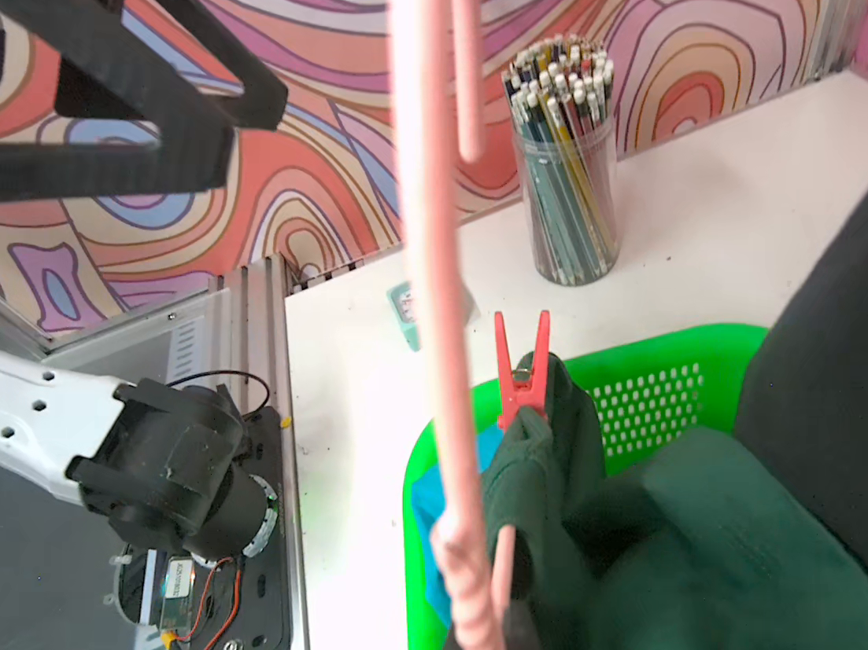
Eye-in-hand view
| required jaw opening for the pencil jar (centimetres) | 7.3 |
| depth of the pencil jar (centimetres) | 42.5 |
